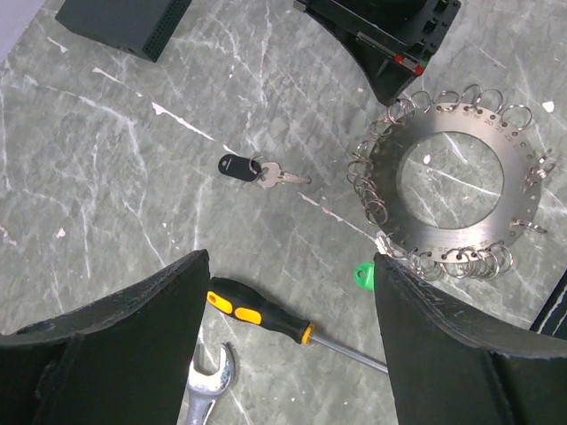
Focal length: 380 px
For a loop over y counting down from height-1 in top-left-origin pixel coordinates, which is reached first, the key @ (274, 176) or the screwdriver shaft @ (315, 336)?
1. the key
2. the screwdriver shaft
2. the screwdriver shaft
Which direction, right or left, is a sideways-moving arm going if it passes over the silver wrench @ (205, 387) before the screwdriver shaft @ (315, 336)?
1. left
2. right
2. right
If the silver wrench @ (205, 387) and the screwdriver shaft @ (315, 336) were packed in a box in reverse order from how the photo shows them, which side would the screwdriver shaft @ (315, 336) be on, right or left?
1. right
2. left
2. left
